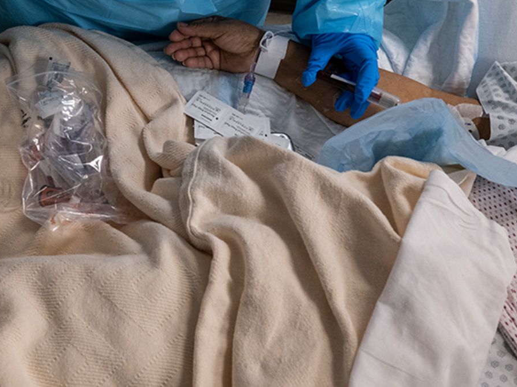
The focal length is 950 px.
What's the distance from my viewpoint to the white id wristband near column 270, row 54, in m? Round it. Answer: 1.3
